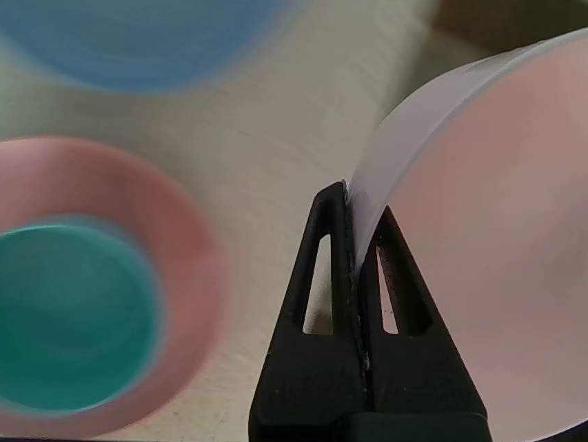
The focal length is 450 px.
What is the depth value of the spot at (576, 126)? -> 6.0 inches.
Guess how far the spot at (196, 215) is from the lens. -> 11.3 inches.
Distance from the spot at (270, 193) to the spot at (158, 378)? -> 5.7 inches.
